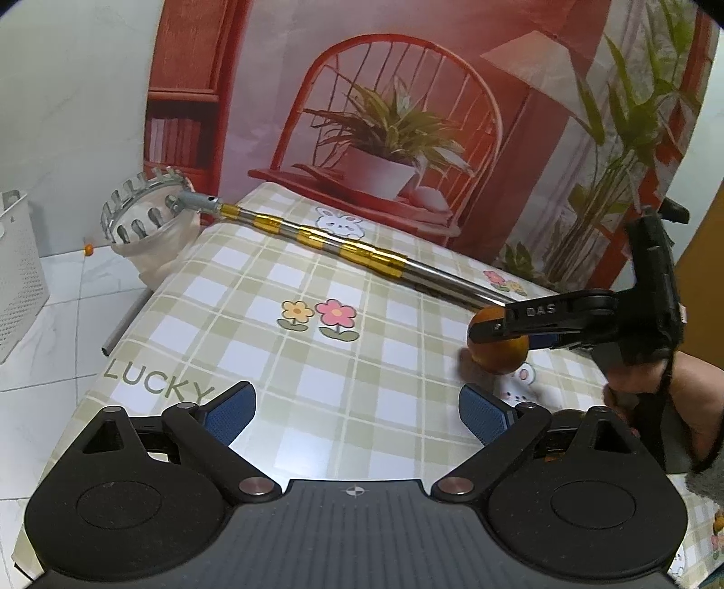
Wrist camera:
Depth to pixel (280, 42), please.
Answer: about 464 mm
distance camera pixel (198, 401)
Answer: about 223 mm
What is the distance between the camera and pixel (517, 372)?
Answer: about 354 mm
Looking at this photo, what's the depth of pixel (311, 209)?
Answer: about 498 mm
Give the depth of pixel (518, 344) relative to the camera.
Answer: about 285 mm
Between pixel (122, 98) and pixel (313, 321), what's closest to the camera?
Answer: pixel (313, 321)
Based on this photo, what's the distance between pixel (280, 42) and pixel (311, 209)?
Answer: about 338 mm
